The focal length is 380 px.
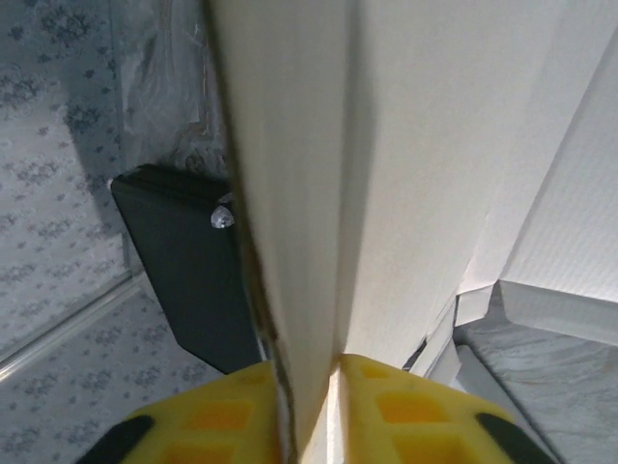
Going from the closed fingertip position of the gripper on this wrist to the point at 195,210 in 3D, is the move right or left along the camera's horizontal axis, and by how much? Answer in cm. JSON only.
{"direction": "left", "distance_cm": 11.2}

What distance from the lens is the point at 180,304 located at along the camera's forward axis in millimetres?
503

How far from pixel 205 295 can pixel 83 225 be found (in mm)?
303

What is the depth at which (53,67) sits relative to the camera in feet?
1.32

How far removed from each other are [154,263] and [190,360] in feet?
1.18

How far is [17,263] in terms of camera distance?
54.6 centimetres

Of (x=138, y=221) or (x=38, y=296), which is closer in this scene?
(x=138, y=221)

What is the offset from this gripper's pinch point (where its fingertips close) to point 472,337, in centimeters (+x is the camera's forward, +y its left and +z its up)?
(23.4, -14.1, -5.7)

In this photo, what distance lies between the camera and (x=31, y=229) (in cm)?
52.5

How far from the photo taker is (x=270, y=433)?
0.06 m

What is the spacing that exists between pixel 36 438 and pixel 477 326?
71.6 centimetres

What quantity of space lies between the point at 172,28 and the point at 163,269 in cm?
27.3

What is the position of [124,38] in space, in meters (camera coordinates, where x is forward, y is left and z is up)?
(0.395, 0.197, 0.205)

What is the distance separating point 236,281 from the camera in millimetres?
385

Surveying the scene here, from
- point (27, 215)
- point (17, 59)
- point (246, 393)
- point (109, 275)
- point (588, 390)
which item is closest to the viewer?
point (246, 393)

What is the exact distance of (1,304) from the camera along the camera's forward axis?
57.3 cm

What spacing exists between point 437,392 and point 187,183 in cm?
38.5

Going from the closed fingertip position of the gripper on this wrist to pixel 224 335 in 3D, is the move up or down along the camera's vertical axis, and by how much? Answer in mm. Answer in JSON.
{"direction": "down", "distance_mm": 94}

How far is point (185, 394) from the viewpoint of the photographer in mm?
72

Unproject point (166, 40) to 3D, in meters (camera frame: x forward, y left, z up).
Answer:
(0.359, 0.138, 0.185)

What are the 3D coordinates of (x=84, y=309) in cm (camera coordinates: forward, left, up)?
(74.5, 45.0, -15.4)

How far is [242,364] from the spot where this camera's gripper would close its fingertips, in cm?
42.7

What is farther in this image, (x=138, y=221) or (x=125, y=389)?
(x=125, y=389)

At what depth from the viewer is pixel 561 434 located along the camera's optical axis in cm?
32.5

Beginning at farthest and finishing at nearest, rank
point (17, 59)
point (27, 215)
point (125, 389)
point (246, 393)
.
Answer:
1. point (125, 389)
2. point (27, 215)
3. point (17, 59)
4. point (246, 393)

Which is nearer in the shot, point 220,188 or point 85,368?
point 220,188

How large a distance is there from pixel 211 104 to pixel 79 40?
18.0 centimetres
